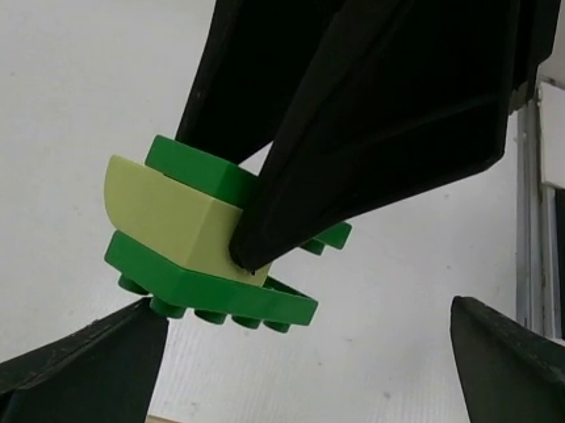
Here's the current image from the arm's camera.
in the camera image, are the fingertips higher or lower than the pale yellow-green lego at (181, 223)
In the camera image, the fingertips appear lower than the pale yellow-green lego at (181, 223).

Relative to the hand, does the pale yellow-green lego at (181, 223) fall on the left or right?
From the hand's current position, the pale yellow-green lego at (181, 223) is to the left.

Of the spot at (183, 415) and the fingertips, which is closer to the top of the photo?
The fingertips are nearer the top of the photo than the spot at (183, 415).

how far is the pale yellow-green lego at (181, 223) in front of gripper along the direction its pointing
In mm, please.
In the pointing direction, the distance still to close between the jaws and the pale yellow-green lego at (181, 223) is 5mm.

